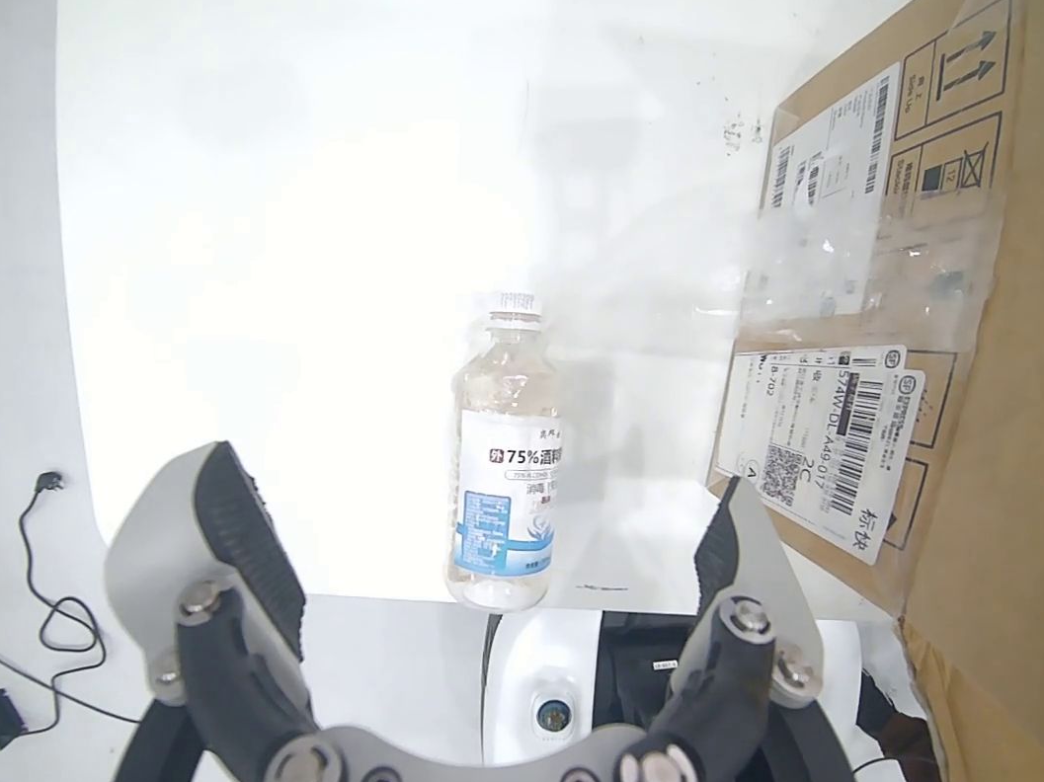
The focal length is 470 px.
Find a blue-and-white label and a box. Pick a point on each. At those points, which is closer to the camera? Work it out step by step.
Blue-and-white label: pixel (509, 459), depth ≈ 24.6 cm
Box: pixel (965, 166), depth ≈ 12.9 cm
Comparison: 12.9 < 24.6
Answer: box
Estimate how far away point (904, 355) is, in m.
0.16
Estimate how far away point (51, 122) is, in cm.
78.0
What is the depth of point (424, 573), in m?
0.34
